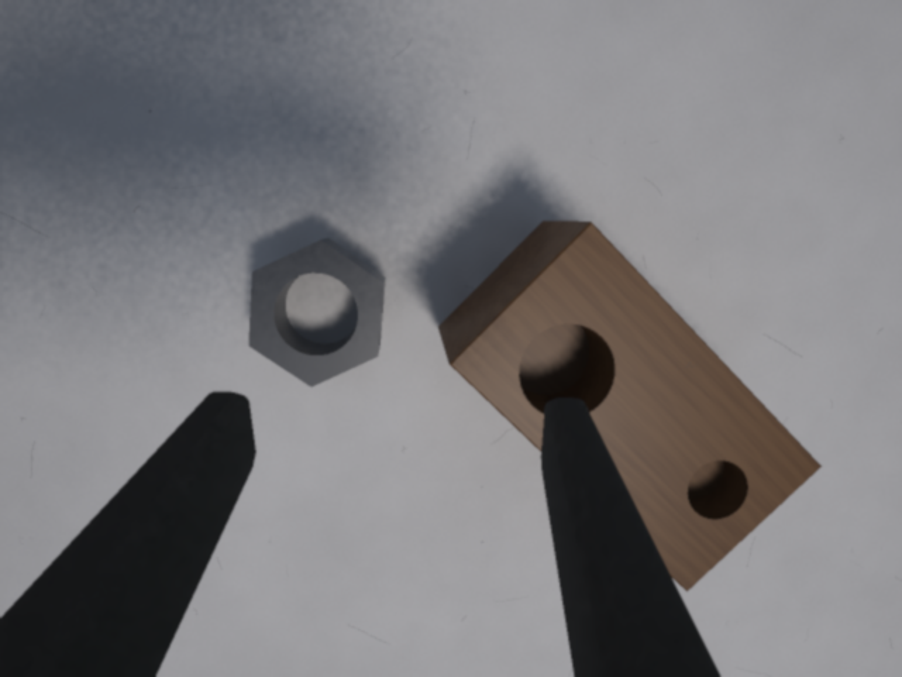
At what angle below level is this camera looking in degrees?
approximately 79°
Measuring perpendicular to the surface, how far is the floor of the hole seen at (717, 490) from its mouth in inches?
approximately 0.5 inches
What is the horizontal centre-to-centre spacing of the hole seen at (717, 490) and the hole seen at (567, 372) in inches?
approximately 2.1 inches
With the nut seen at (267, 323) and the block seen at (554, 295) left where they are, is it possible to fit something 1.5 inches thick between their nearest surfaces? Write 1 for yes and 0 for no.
0
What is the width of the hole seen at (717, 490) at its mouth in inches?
approximately 0.6 inches
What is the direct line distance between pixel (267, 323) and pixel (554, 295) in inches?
approximately 3.4 inches
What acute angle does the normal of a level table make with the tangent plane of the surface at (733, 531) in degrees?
approximately 90°
